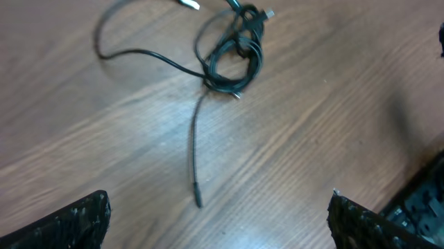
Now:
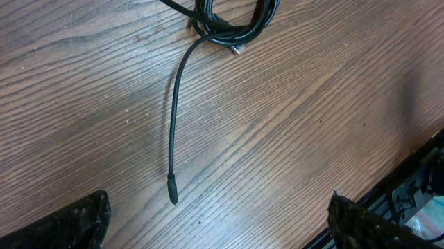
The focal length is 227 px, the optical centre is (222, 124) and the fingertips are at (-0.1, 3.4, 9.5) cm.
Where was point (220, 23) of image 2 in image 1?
[222, 79]
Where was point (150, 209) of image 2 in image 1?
[183, 220]
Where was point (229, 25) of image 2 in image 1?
[230, 80]
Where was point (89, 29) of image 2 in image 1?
[140, 94]
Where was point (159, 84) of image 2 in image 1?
[185, 124]
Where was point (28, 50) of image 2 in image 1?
[105, 110]
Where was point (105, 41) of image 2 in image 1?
[150, 100]
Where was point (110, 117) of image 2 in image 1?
[153, 149]
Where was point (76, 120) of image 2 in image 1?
[131, 153]
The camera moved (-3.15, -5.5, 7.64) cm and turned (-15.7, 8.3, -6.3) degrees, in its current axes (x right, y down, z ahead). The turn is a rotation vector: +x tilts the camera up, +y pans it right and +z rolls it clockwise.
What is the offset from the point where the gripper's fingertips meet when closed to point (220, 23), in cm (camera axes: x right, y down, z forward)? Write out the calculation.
Same point in image 1: (222, 79)
Lens distortion: small
Corrected for the turn = (222, 79) rotated by (15.7, -8.3, 6.3) degrees = (196, 6)
Parallax in x = 196 - 220 = -24 px
Pixels from centre = 196 - 222 = -26 px
Depth = (focal length × move right - pixels from centre × move ahead) / parallax = (227 × (-3.15) - (-26) × 7.64) / (-24) = (-715.05 - (-198.64)) / (-24) = -516.41 / (-24) = 21.5 cm
Right of the camera = (x - centre x) × depth / focal length = (220 - 222) × 21.5 / 227 = -0.2 cm
Down from the camera = (y - centre y) × depth / focal length = (23 - 124) × 21.5 / 227 = -9.6 cm
Offset = (right, down, depth) - fingertips = (-0.2, -9.6, 21.5) - (-0.1, 3.4, 9.5) = (-0.1, -13.0, 12.0) cm
Between the fingers? no
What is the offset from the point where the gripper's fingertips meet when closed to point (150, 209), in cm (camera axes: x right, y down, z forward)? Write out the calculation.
Same point in image 1: (183, 220)
Lens distortion: small
Corrected for the turn = (183, 220) rotated by (15.7, -8.3, 6.3) degrees = (145, 149)
Parallax in y = 149 - 209 = -60 px
Pixels from centre = 149 - 124 = 25 px
Depth = (focal length × move down - pixels from centre × move ahead) / parallax = (227 × (-5.5) - 25 × 7.64) / (-60) = (-1248.5 - 191) / (-60) = -1439.5 / (-60) = 24.0 cm
Right of the camera = (x - centre x) × depth / focal length = (150 - 222) × 24.0 / 227 = -7.6 cm
Down from the camera = (y - centre y) × depth / focal length = (209 - 124) × 24.0 / 227 = 9.0 cm
Offset = (right, down, depth) - fingertips = (-7.6, 9.0, 24.0) - (-0.1, 3.4, 9.5) = (-7.5, 5.6, 14.5) cm
Between the fingers? no
